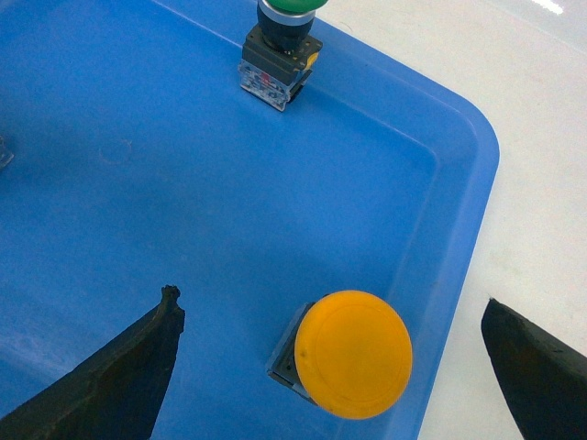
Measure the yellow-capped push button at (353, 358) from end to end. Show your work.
True size ≈ 3.7 cm
Edge pixels: (353, 291), (353, 419)
Apparent size = 419 - 291 = 128 px
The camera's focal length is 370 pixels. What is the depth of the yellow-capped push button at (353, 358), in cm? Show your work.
Depth = focal length × true size / apparent size = 370 × 3.7 / 128 = 10.7 cm
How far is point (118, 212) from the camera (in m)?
0.19
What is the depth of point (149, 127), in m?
0.21
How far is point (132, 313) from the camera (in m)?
0.17
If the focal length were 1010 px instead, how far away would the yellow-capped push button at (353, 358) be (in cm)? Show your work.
Depth = focal length × true size / apparent size = 1010 × 3.7 / 128 = 29.2 cm
